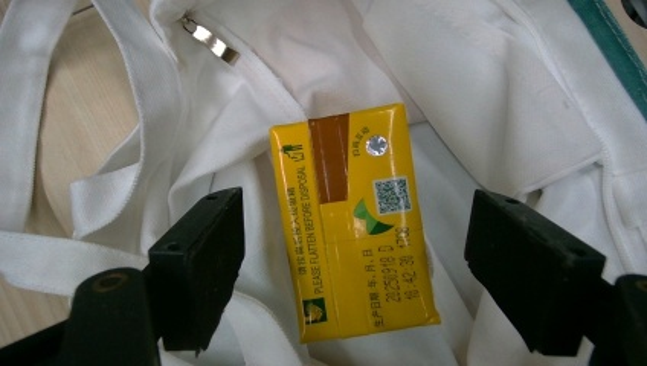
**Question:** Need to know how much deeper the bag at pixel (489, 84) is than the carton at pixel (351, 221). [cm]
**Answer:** 8.1cm

